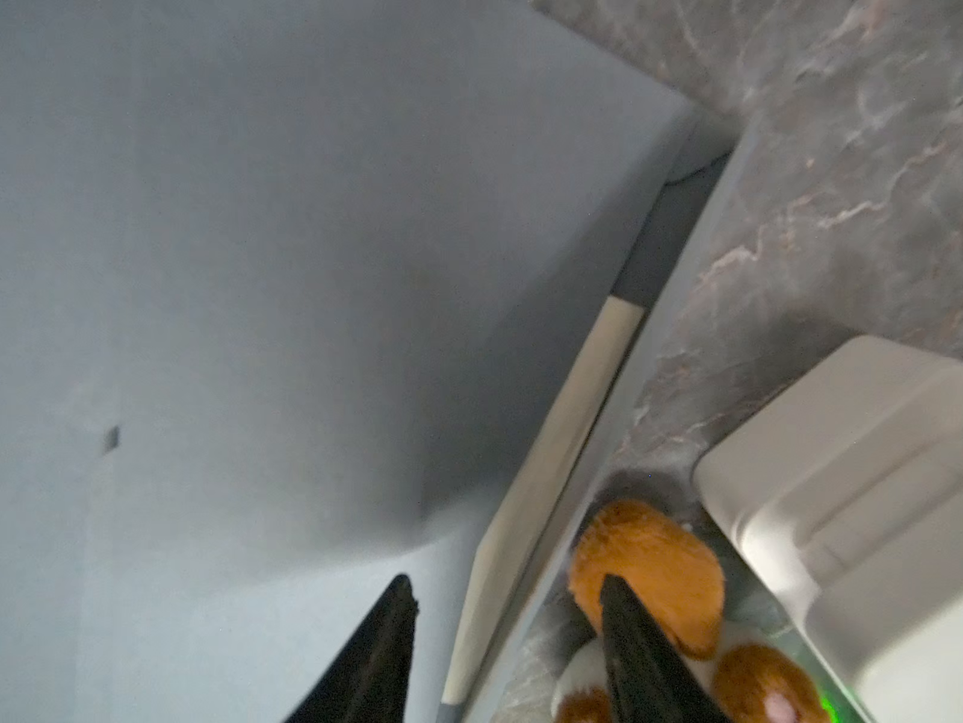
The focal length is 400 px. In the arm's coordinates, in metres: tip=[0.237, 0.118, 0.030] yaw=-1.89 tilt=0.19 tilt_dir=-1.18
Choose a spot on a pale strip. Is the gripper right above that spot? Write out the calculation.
Pale strip: at (553, 450)
Where the gripper would land: (509, 536)
Error right in the picture ≈ 0.011 m
Error up in the picture ≈ 0.024 m
Picture right, in the arm's axes = (cos(yaw), sin(yaw)) = (cos(-1.89), sin(-1.89)) = (-0.314, -0.949)
Picture up, in the arm's axes = (-sin(yaw), cos(yaw)) = (0.949, -0.314)
Move = error right × picture right + error up × picture up = 0.011 × (-0.314, -0.949) + 0.024 × (0.949, -0.314) = (0.019, -0.018) m
Goal = tip + move = (0.237, 0.118) + (0.019, -0.018) = (0.256, 0.100) m
Length of the move = √(0.019² + (-0.018)²) = 0.026 m
Lined up (within 0.02 m)? 0.026 ≥ 0.02, so no
